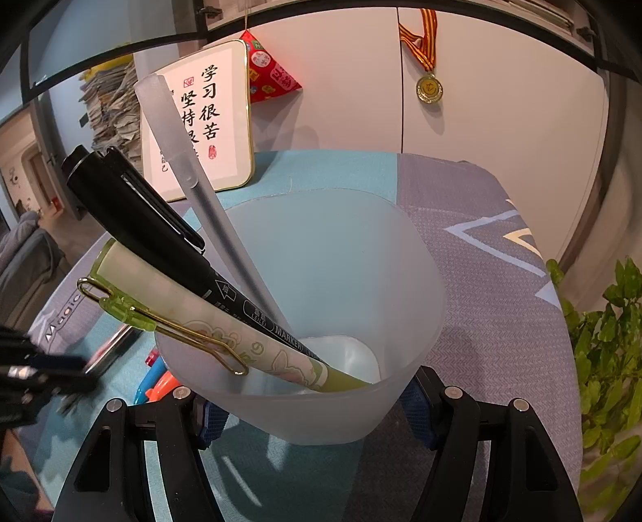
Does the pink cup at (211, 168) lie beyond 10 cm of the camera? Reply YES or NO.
not in frame
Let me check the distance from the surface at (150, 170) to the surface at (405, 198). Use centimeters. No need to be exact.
37 cm
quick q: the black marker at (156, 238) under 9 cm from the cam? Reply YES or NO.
YES
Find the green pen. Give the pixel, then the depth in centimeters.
(221, 328), 6 cm
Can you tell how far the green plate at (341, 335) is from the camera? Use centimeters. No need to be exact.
not found
